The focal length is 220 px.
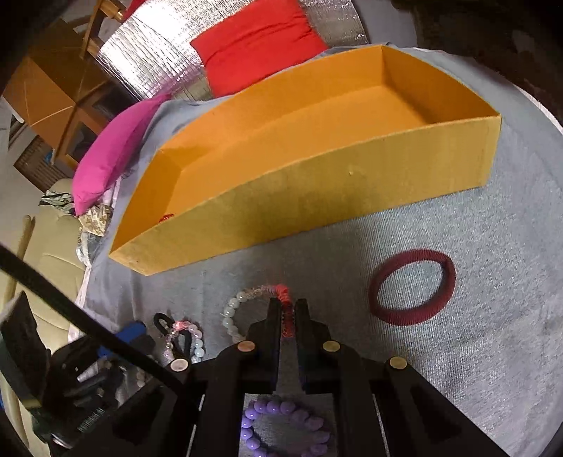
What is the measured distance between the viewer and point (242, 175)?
225 millimetres

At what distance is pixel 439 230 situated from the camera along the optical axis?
0.114 metres

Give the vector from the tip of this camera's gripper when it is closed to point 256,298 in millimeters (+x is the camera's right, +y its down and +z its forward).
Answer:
(-21, 0, 21)

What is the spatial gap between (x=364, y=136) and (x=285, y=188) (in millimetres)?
115

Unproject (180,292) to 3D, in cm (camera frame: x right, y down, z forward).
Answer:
(-10.3, 4.4, 19.3)

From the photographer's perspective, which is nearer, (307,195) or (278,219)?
(307,195)

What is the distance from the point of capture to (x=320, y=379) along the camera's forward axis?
6.5 centimetres

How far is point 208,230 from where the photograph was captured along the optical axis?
15.0 centimetres

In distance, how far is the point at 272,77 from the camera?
8.05 inches

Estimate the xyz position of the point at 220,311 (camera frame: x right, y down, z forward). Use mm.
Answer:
(-51, 50, 161)

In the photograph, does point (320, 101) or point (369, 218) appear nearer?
point (369, 218)

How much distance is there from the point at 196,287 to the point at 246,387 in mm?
138

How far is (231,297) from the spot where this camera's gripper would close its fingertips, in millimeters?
54

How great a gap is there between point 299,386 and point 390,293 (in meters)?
0.078

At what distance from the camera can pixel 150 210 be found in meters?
0.261

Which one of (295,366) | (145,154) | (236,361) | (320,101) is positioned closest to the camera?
(236,361)

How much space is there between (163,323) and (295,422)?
15.1 centimetres

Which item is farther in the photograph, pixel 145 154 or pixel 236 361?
pixel 145 154

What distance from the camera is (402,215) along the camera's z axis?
0.426ft

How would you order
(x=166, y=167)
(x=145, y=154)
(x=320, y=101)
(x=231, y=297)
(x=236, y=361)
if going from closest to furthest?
(x=236, y=361) < (x=231, y=297) < (x=320, y=101) < (x=166, y=167) < (x=145, y=154)

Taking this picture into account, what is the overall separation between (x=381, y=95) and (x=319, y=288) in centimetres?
23.5

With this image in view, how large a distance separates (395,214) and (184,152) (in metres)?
0.316

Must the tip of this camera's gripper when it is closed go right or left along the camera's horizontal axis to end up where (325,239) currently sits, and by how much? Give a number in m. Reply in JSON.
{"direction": "right", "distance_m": 0.027}

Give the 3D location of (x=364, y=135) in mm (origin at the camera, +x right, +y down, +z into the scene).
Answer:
(73, -105, 172)

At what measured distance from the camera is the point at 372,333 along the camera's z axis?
0.355ft

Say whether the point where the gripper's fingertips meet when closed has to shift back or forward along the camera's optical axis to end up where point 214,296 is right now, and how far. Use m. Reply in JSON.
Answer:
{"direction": "forward", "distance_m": 0.040}

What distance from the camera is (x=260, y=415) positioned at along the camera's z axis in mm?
110
